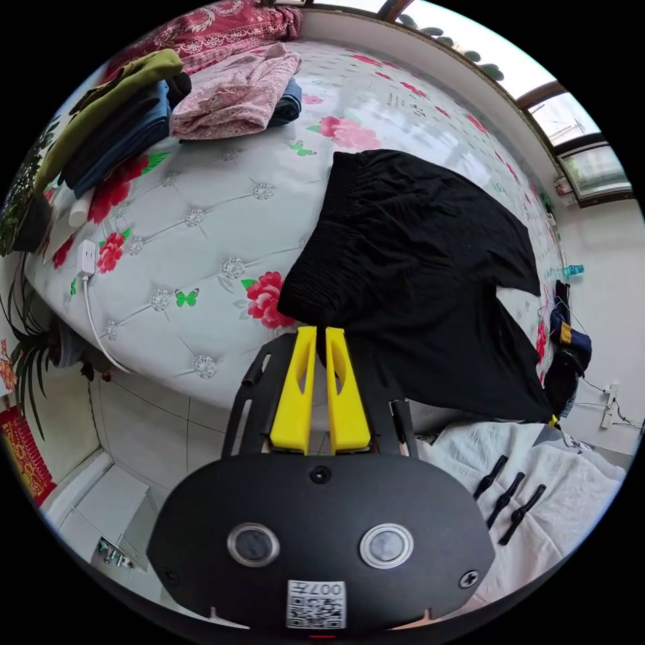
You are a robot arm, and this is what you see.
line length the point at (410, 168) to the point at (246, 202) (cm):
34.3
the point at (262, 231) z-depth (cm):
24.3
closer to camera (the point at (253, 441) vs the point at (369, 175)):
point at (253, 441)
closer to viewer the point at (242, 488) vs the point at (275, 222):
point at (242, 488)
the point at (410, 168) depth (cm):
29.1
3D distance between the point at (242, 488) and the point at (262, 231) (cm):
28.3
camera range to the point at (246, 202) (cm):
23.5
